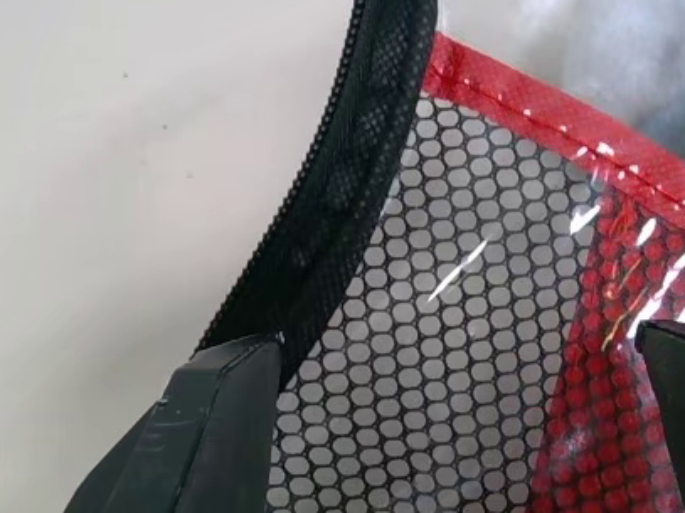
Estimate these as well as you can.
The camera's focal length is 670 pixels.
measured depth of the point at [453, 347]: 11.5 centimeters
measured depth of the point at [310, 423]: 11.1 centimeters
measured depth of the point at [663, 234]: 11.8 centimeters
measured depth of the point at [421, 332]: 11.5 centimeters
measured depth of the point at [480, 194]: 11.8 centimeters
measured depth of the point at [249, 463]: 8.3 centimeters
